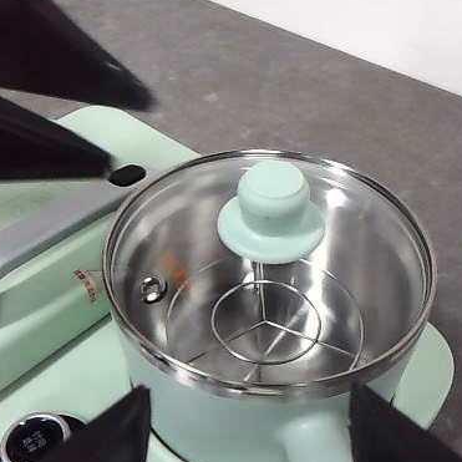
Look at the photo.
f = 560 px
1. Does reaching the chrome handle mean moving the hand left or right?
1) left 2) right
1) left
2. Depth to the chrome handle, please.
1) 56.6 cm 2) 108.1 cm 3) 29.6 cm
3) 29.6 cm
